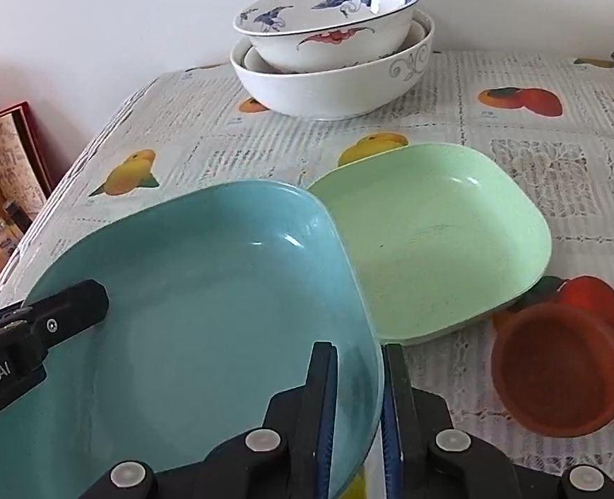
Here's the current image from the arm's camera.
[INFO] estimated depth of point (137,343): 17.0 cm
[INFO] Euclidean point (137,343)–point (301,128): 28.1 cm
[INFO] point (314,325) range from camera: 14.7 cm
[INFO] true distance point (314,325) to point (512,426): 12.5 cm
